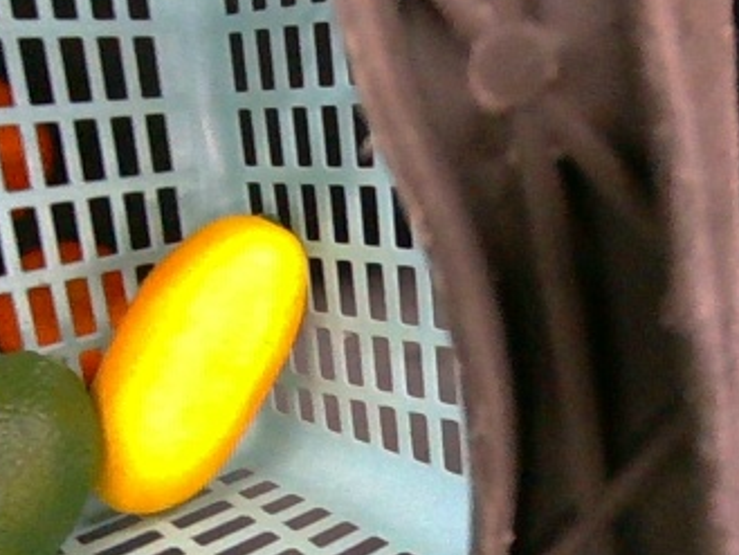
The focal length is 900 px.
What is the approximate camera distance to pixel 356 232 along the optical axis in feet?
1.006

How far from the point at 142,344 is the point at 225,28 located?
118 mm

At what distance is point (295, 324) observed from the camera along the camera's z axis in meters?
0.324

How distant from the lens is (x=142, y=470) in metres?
0.303

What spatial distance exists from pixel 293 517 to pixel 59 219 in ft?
0.425

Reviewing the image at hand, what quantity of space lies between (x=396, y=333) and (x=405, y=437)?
37 millimetres

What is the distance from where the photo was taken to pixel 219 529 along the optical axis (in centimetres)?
31.2

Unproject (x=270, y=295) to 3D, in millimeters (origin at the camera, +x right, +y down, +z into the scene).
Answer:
(-33, 7, 311)

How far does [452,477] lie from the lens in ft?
0.982

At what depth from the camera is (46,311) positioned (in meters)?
0.318

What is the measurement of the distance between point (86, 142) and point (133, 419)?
9.7 centimetres

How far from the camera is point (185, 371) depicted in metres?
0.301

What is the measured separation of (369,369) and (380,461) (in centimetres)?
3.4

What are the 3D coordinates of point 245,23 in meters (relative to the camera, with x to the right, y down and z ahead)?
(-0.042, -0.087, 0.328)

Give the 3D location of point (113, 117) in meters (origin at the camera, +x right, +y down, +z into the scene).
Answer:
(-0.087, -0.054, 0.328)

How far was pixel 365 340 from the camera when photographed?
12.35 inches

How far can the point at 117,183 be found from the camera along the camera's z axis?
328 millimetres

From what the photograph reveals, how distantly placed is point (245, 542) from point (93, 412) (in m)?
0.066
